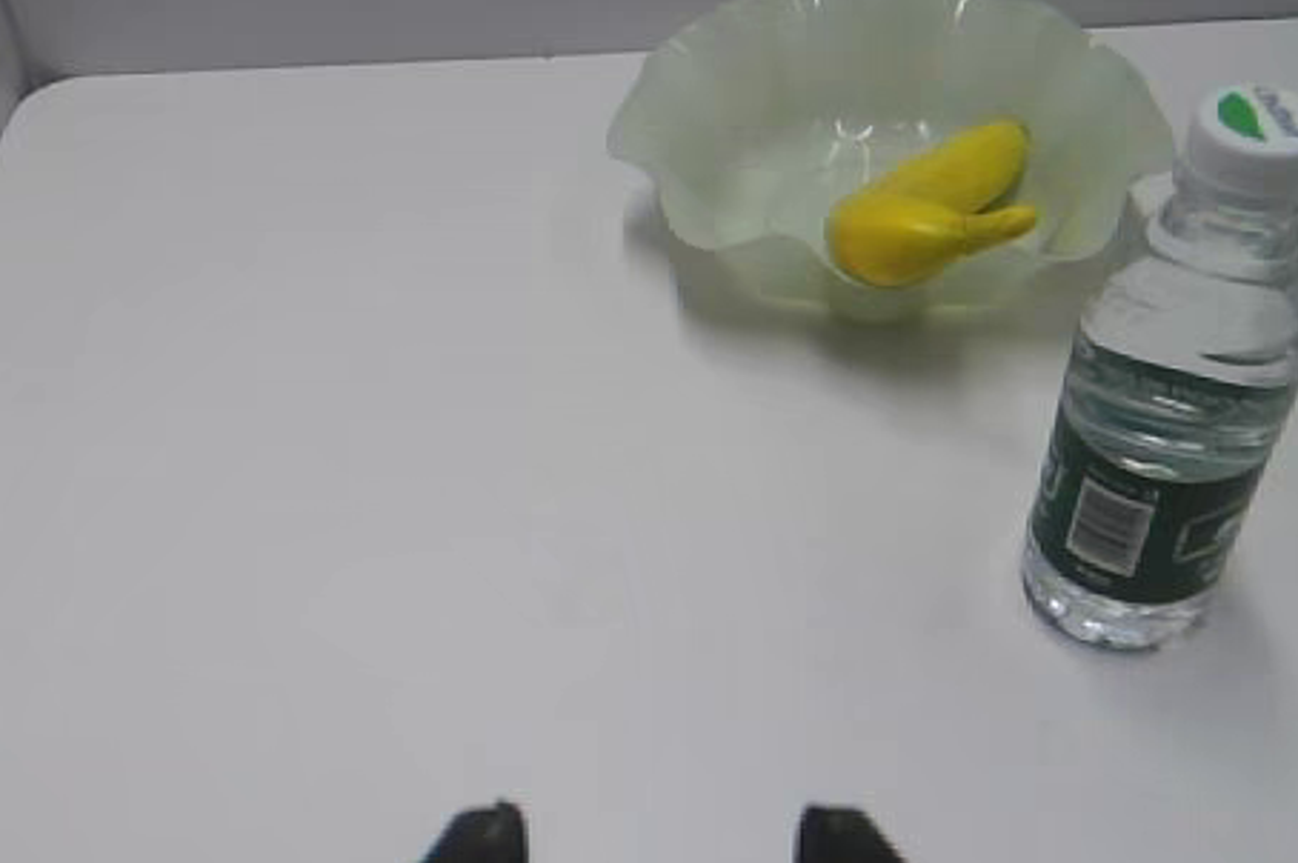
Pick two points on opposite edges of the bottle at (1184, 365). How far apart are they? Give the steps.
Real size ≈ 5.8 cm
Opposite edges: (1079, 331), (1294, 402)
Size in pixels = √((1294 − 1079)² + (402 − 331)²) = 226 px
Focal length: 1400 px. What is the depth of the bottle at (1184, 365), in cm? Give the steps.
Distance from the camera = focal length × real size / size in pixels = 1400 × 5.8 / 226 = 35.9 cm
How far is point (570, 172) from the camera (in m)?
0.637
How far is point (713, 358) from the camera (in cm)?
54.6
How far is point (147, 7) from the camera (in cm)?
68.6
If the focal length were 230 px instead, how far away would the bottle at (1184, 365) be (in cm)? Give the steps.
Distance from the camera = focal length × real size / size in pixels = 230 × 5.8 / 226 = 5.9 cm
